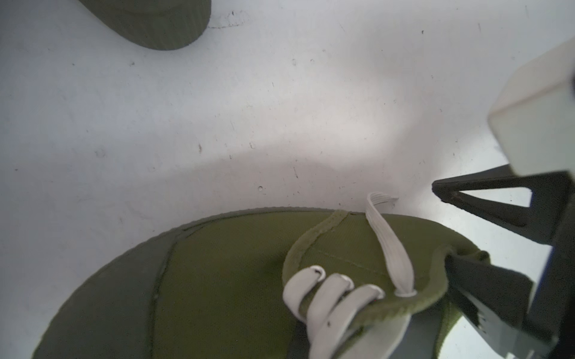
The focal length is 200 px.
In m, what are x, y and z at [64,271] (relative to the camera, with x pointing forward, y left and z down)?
(0.119, 0.139, 0.046)

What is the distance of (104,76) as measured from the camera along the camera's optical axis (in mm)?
123

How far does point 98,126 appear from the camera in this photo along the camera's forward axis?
123mm

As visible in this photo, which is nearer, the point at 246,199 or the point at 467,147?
the point at 246,199

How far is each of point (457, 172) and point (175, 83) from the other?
0.274m

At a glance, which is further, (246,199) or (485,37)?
(485,37)

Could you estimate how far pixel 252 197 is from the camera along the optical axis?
15.2 centimetres

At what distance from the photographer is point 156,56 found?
132 millimetres

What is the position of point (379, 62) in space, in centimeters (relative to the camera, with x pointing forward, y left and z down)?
(18.9, -7.6, -11.1)

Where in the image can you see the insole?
[423,327]

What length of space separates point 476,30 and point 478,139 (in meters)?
0.118

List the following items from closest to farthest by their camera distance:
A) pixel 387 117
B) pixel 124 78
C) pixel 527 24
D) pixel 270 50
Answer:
pixel 124 78, pixel 270 50, pixel 387 117, pixel 527 24

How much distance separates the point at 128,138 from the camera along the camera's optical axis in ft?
0.418

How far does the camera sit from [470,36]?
0.742 feet

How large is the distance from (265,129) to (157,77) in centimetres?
7.6

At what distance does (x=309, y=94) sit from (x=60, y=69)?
0.510ft

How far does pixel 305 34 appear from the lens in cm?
16.5

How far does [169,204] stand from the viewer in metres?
0.135
